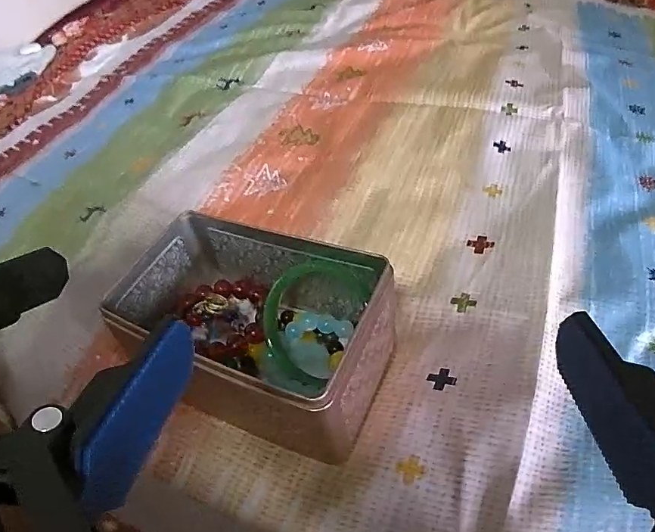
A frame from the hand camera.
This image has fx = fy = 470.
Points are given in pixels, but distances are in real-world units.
The distance of the point at (30,76) from the point at (584,351) is about 0.882 metres.
The camera sees the point at (20,412) at a depth of 0.266 metres.
Comparing the point at (569,172) with the point at (584,351), the nearer to the camera is the point at (584,351).
The difference in camera distance, the point at (66,3) minus the point at (305,149), is 0.445 metres.
The distance from the camera to the point at (228,480) is 0.232 metres.
